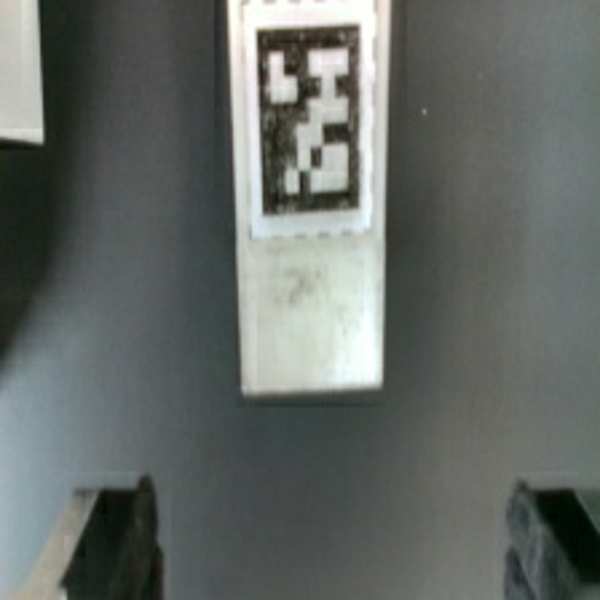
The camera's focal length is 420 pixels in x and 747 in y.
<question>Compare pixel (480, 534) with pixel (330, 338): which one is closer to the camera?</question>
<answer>Pixel (330, 338)</answer>
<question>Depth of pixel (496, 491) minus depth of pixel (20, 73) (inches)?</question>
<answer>~1.1 in</answer>
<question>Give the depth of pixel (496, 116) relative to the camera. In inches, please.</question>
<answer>~4.6 in</answer>
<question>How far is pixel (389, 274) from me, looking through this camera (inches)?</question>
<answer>~4.8 in</answer>
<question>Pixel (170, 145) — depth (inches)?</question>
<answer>~4.4 in</answer>
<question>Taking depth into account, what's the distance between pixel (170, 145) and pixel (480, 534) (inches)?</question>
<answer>~4.5 in</answer>
